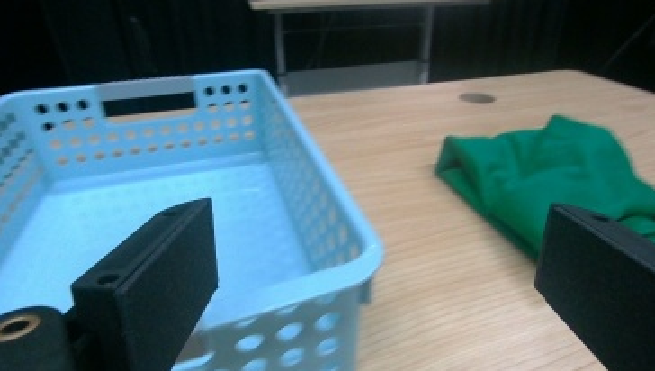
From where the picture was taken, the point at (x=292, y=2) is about 1.44 metres away.
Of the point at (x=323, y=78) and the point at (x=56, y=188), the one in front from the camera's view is the point at (x=56, y=188).
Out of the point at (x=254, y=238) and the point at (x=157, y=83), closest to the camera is the point at (x=254, y=238).
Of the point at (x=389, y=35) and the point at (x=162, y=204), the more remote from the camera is the point at (x=389, y=35).
